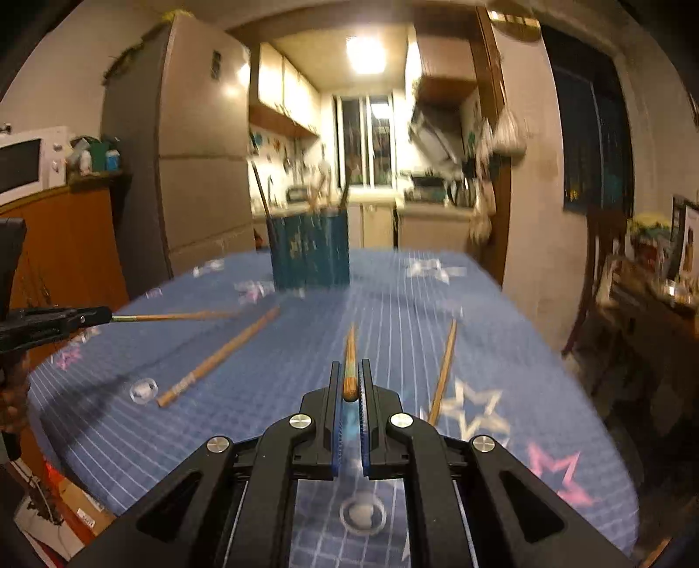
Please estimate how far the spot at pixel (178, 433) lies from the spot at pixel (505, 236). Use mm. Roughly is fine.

Approx. 1458mm.

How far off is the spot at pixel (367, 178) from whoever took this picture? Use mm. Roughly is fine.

Approx. 3295mm.

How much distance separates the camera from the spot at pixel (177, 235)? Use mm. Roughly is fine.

Approx. 814mm.

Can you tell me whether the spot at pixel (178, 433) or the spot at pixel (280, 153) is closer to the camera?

The spot at pixel (178, 433).

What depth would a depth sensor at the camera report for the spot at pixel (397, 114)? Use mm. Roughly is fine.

Approx. 2835mm.

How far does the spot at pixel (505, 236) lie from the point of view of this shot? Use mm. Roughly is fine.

Approx. 1192mm.

